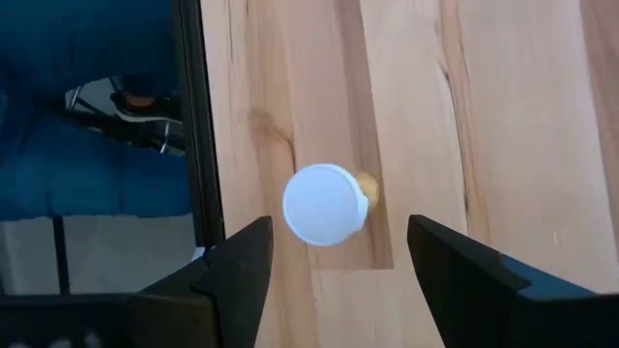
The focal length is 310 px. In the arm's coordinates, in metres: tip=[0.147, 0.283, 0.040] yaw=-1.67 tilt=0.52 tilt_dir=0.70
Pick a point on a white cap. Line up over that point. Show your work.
White cap: at (325, 199)
Going straight down, the gripper lands at: (346, 227)
Gap right in the picture ≈ -0.004 m
Gap up in the picture ≈ 0.011 m
Picture right, in the arm's axes = (cos(yaw), sin(yaw)) = (cos(-1.67), sin(-1.67)) = (-0.099, -0.995)
Picture up, in the arm's axes = (-sin(yaw), cos(yaw)) = (0.995, -0.099)
Move = gap right * picture right + gap up * picture up = -0.004 * (-0.099, -0.995) + 0.011 * (0.995, -0.099) = (0.011, 0.003) m
Goal = tip + move = (0.147, 0.283) + (0.011, 0.003) = (0.158, 0.286) m
Length of the move = sqrt(0.011^2 + 0.003^2) = 0.011 m
Lined up before the move (within 0.02 m)? 0.011 < 0.02, so yes
